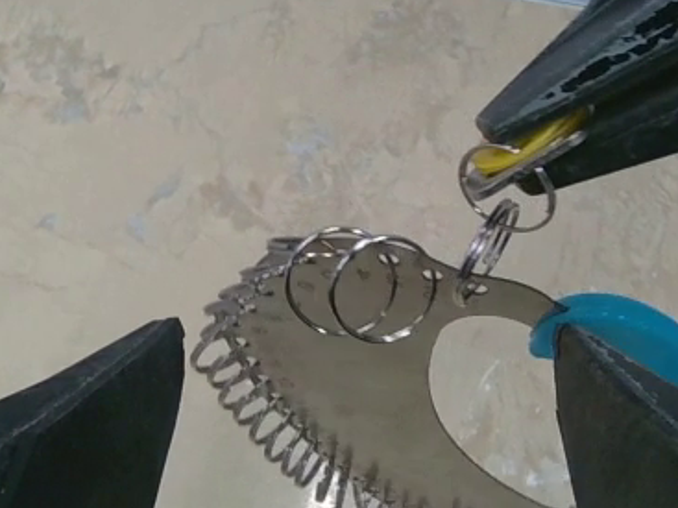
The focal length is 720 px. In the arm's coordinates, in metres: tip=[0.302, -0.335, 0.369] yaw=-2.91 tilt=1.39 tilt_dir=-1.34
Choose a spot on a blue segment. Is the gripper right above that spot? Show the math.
Blue segment: pixel (629, 324)
Where the gripper would land: (365, 340)
Gap right in the picture ≈ 0.053 m
Gap up in the picture ≈ 0.001 m
Picture right, in the arm's axes = (cos(yaw), sin(yaw)) = (cos(-2.91), sin(-2.91)) = (-0.973, -0.230)
Picture up, in the arm's axes = (-sin(yaw), cos(yaw)) = (0.230, -0.973)
Move = gap right * picture right + gap up * picture up = 0.053 * (-0.973, -0.230) + 0.001 * (0.230, -0.973) = (-0.051, -0.013) m
New position = tip + move = (0.302, -0.335) + (-0.051, -0.013) = (0.251, -0.348) m
Distance to move = sqrt((-0.051)^2 + (-0.013)^2) = 0.053 m
Lined up (within 0.02 m)? 0.053 >= 0.02, so no
